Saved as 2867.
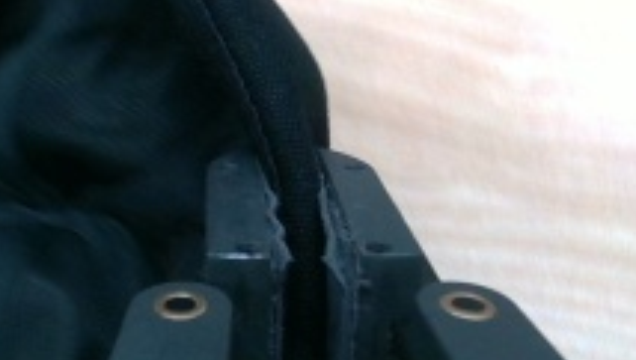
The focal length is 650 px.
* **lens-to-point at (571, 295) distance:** 7 inches
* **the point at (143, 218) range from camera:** 7 inches
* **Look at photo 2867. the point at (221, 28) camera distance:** 4 inches
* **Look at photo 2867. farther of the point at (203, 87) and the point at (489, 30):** The point at (489, 30)
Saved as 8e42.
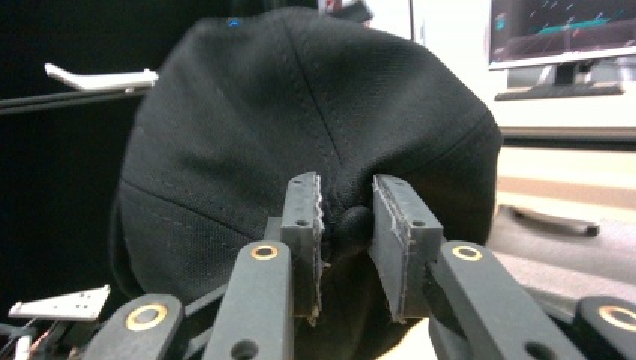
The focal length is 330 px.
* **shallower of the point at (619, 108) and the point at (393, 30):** The point at (619, 108)
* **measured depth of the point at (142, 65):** 47 inches
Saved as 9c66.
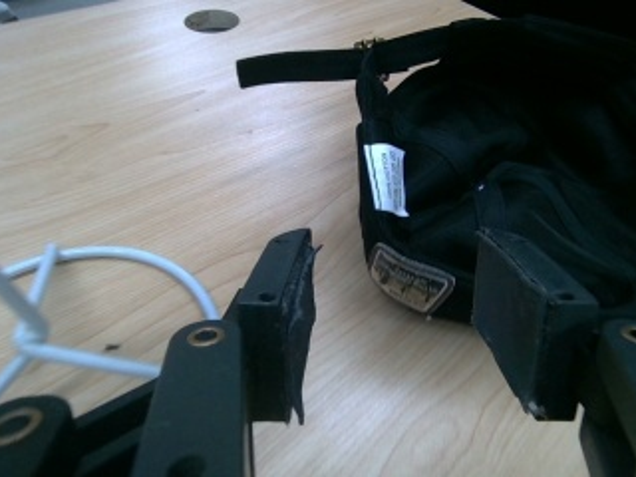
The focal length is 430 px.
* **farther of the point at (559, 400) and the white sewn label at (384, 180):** The white sewn label at (384, 180)
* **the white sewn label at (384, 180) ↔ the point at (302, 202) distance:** 4 inches
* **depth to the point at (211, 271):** 9 inches
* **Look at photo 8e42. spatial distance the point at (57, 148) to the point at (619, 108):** 72 inches
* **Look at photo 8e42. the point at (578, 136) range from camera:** 39 inches
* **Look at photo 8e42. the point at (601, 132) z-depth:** 38 inches
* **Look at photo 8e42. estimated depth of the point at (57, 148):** 41 inches
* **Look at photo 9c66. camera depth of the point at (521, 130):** 10 inches
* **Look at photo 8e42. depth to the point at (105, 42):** 43 inches
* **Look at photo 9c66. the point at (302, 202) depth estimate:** 10 inches
